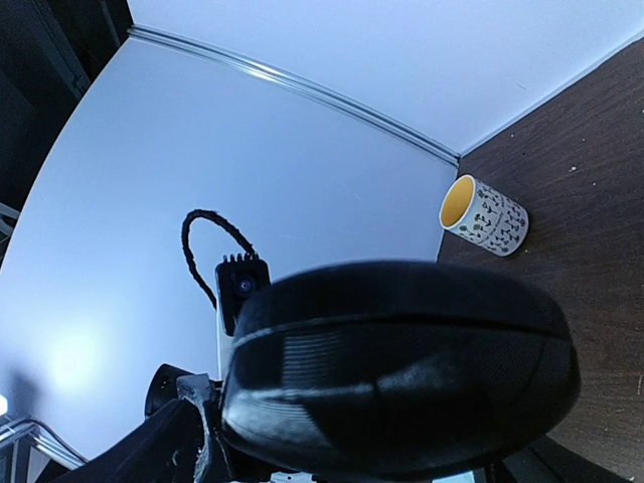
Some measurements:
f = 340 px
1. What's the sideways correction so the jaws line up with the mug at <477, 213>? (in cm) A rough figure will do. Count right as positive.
21
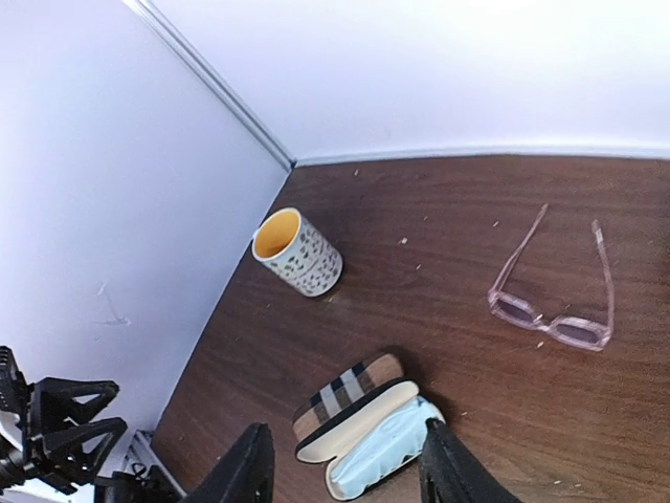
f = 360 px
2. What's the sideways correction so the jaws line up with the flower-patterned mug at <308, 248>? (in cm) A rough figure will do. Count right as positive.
-5
